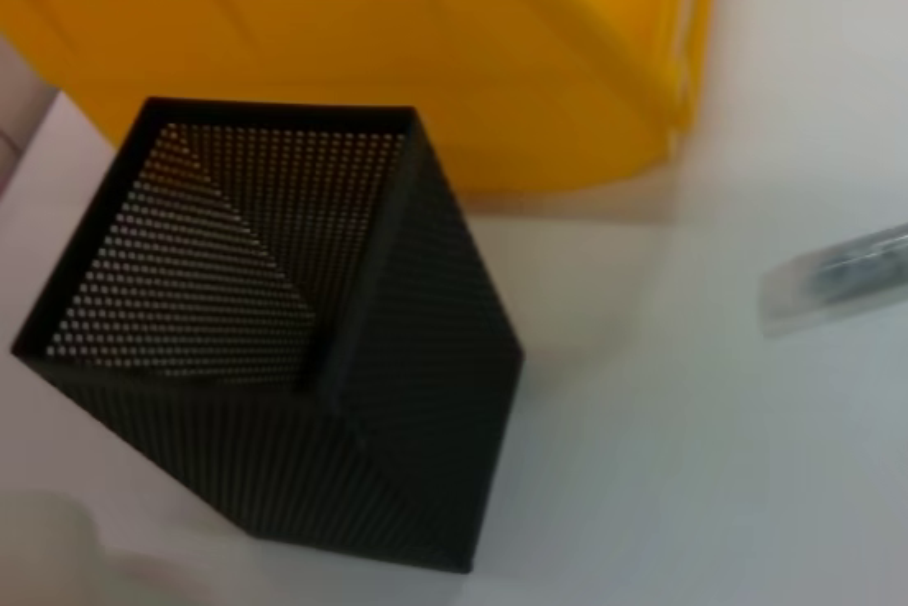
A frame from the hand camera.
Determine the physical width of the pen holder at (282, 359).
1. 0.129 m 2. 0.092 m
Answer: 1
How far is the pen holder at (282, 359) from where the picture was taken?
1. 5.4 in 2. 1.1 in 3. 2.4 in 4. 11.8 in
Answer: 4
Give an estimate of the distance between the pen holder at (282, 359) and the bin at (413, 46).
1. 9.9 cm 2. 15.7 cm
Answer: 1
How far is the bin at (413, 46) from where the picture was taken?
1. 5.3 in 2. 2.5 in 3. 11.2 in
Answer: 3
